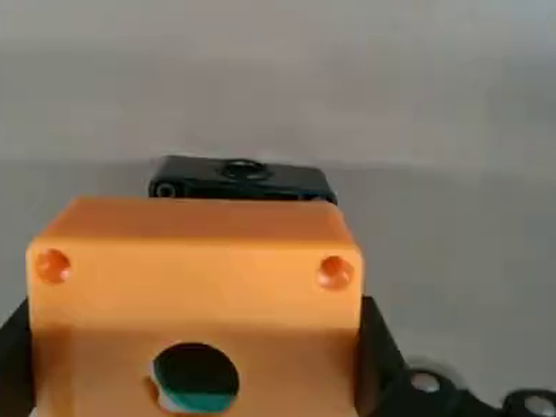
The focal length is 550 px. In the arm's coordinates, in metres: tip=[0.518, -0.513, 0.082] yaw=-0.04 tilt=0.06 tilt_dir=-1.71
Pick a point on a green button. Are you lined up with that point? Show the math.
Green button: at (196, 399)
Where the gripper would land: (203, 309)
Error right in the image ~ 0.000 m
Error up in the image ~ -0.008 m
Image right, in the arm's axes = (cos(yaw), sin(yaw)) = (cos(-0.04), sin(-0.04)) = (0.999, -0.040)
Image up, in the arm's axes = (-sin(yaw), cos(yaw)) = (0.040, 0.999)
Move = error right * image right + error up * image up = 0.000 * (0.999, -0.040) + (-0.008) * (0.040, 0.999) = (0.000, -0.008) m
New position = tip + move = (0.518, -0.513) + (0.000, -0.008) = (0.518, -0.521) m
Distance to move = sqrt(0.000**2 + (-0.008)**2) = 0.008 m
Lined up (within 0.02 m)? 0.008 < 0.02, so yes
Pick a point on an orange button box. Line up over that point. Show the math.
Orange button box: at (196, 329)
Where the gripper would land: (203, 309)
Error right in the image ~ 0.002 m
Error up in the image ~ 0.011 m (as if seen from straight overhead; perspective puts the point's pixel below the landing spot)
Image right, in the arm's axes = (cos(yaw), sin(yaw)) = (cos(-0.04), sin(-0.04)) = (0.999, -0.040)
Image up, in the arm's axes = (-sin(yaw), cos(yaw)) = (0.040, 0.999)
Move = error right * image right + error up * image up = 0.002 * (0.999, -0.040) + 0.011 * (0.040, 0.999) = (0.002, 0.011) m
New position = tip + move = (0.518, -0.513) + (0.002, 0.011) = (0.520, -0.502) m
Distance to move = sqrt(0.002**2 + 0.011**2) = 0.011 m
Lined up before moving (within 0.02 m)? 0.011 < 0.02, so yes
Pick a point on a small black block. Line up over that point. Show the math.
Small black block: at (243, 180)
Where the gripper would land: (203, 309)
Error right in the image ~ 0.011 m
Error up in the image ~ 0.021 m
Image right, in the arm's axes = (cos(yaw), sin(yaw)) = (cos(-0.04), sin(-0.04)) = (0.999, -0.040)
Image up, in the arm's axes = (-sin(yaw), cos(yaw)) = (0.040, 0.999)
Move = error right * image right + error up * image up = 0.011 * (0.999, -0.040) + 0.021 * (0.040, 0.999) = (0.012, 0.021) m
New position = tip + move = (0.518, -0.513) + (0.012, 0.021) = (0.530, -0.492) m
Distance to move = sqrt(0.012**2 + 0.021**2) = 0.024 m
Lined up before moving (within 0.02 m)? 0.024 >= 0.02, so no
